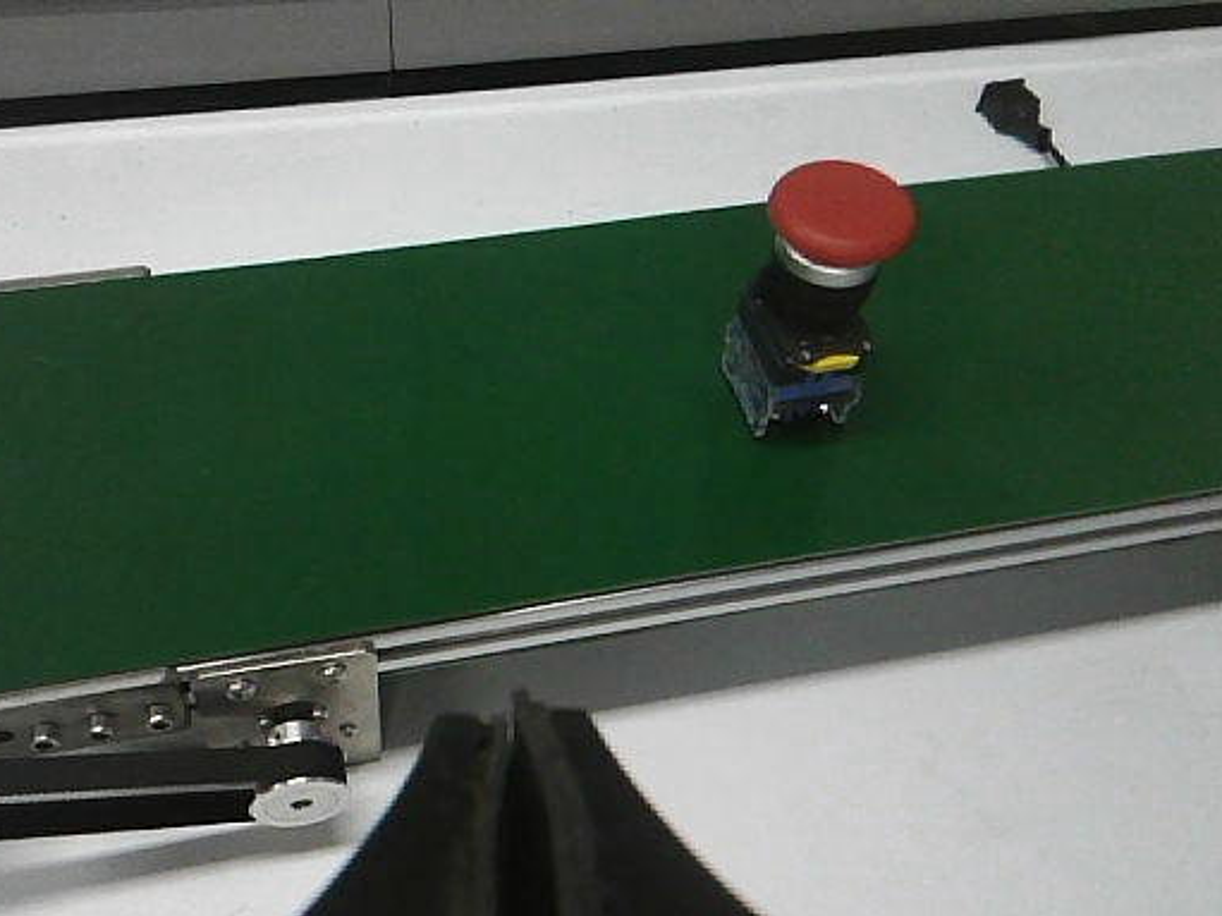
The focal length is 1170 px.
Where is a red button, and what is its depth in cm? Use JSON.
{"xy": [833, 209], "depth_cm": 29.5}
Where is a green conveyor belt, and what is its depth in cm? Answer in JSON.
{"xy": [170, 467], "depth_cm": 34.5}
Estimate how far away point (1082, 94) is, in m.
0.583
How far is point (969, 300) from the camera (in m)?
0.393
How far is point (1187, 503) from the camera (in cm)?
34.8
